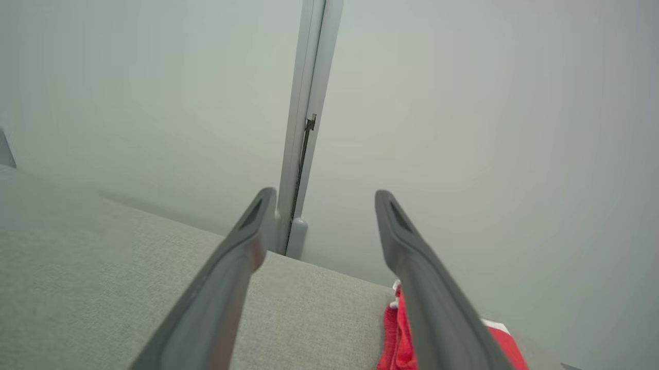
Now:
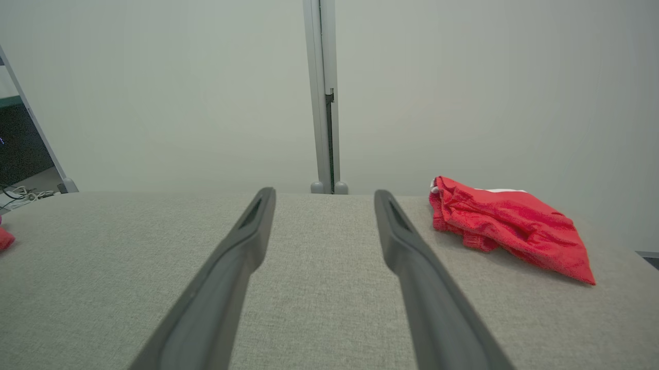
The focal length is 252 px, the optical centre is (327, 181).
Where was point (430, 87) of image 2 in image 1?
[427, 147]
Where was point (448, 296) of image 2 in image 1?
on the gripper
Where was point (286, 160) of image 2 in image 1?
[244, 177]
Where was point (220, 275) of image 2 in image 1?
on the gripper
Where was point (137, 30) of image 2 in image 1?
out of view
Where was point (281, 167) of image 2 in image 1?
[237, 183]
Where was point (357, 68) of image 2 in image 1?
[348, 100]
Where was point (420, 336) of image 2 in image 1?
on the gripper
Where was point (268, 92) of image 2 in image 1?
[239, 95]
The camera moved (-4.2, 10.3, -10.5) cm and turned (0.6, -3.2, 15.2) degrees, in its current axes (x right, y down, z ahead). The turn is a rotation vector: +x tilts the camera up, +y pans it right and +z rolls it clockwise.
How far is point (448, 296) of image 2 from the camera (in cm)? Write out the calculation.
Match in image 1: it moves with the camera, so can't triangulate
Estimated depth ≈ 6.2 cm
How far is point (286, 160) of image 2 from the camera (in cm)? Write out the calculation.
Match in image 1: (244, 177)
Lens distortion: small
With the camera's turn undone = (244, 177) rotated by (-0.6, 3.2, -15.2) degrees = (261, 199)
Shift in y = 199 - 160 = 39 px
Pixels from centre = 199 - 181 = 18 px
Depth = (focal length * move down - pixels from centre * move ahead) / shift = (252 * 10.3 - 18 * (-10.5)) / 39 = (2595.6 - (-189)) / 39 = 2784.6 / 39 = 71.4 cm
